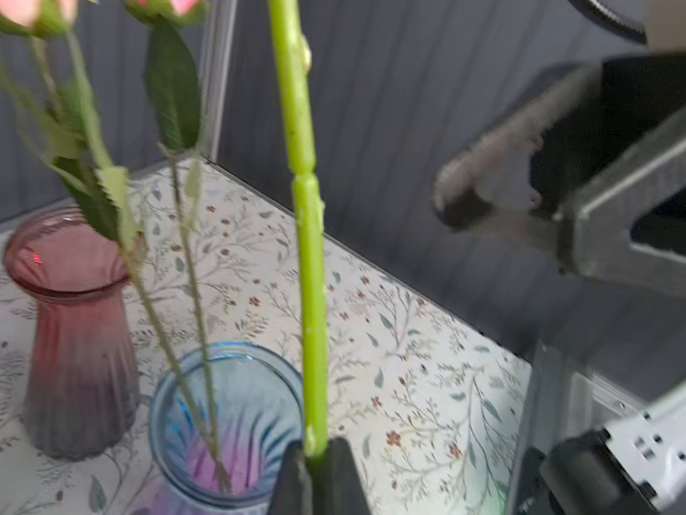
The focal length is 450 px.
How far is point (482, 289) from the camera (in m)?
0.76
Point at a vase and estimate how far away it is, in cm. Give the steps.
Location: (63, 263)
Endpoints: (59, 208), (88, 457)
Size in the image = √((88 − 59)² + (457 − 208)²) = 251 px
Actual size ≈ 22.3 cm
Distance = focal length × actual size / size in the image = 450 × 22.3 / 251 = 40.0 cm
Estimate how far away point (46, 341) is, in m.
0.36
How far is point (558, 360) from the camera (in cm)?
70.7
